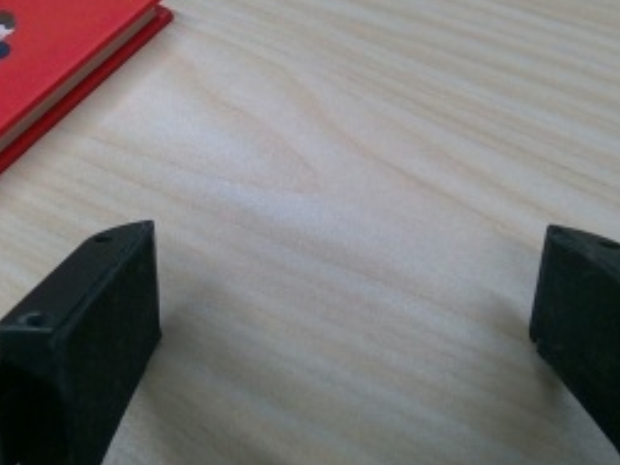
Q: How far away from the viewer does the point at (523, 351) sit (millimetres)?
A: about 104 mm
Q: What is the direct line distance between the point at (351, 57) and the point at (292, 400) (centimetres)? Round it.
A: about 9 cm
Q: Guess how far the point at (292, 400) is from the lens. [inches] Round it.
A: about 4 in
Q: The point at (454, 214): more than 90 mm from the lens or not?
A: yes
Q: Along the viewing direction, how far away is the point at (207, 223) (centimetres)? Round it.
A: about 11 cm
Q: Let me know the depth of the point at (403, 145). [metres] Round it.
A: about 0.13 m
